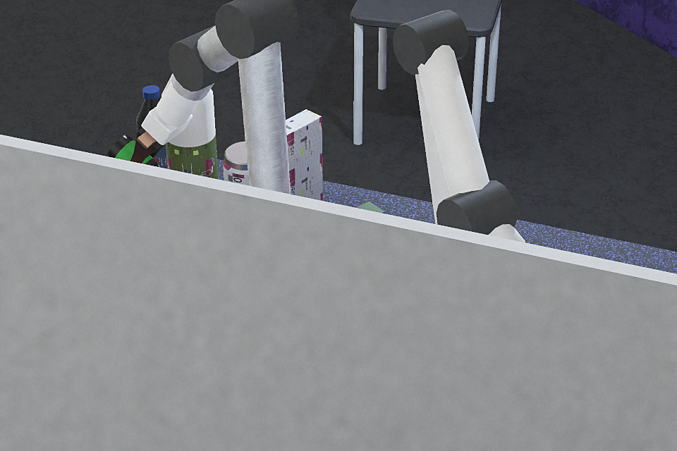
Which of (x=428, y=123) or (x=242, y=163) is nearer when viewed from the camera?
(x=428, y=123)

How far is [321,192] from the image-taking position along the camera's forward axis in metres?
2.45

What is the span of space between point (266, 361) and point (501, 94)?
3.12m

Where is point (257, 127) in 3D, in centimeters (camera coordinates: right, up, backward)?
(-11.8, 14.3, -197.2)

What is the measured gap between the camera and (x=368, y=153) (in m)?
4.34

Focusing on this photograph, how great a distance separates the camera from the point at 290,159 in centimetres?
234.1

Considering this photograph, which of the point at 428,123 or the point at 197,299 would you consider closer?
the point at 197,299

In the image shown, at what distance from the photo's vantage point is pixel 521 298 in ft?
4.87

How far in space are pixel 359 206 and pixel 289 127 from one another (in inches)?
7.45

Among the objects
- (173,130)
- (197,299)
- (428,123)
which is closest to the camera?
(197,299)

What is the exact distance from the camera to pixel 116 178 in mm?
1600

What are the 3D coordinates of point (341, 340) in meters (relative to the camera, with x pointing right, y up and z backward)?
(0.004, -0.137, -1.612)

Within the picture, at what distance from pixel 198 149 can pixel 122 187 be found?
71.8cm

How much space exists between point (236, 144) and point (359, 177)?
190.4 centimetres

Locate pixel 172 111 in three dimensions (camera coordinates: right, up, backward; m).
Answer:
(-0.265, 0.182, -2.152)

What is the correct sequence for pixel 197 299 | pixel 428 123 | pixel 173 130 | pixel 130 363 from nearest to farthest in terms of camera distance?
1. pixel 197 299
2. pixel 130 363
3. pixel 428 123
4. pixel 173 130

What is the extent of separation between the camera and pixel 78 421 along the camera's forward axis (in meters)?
1.87

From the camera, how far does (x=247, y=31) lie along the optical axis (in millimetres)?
1866

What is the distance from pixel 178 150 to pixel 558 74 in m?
2.71

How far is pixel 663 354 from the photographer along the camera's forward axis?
1456 millimetres

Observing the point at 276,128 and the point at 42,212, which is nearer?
the point at 42,212

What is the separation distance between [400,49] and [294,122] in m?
0.47

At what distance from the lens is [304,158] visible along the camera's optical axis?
2369 millimetres
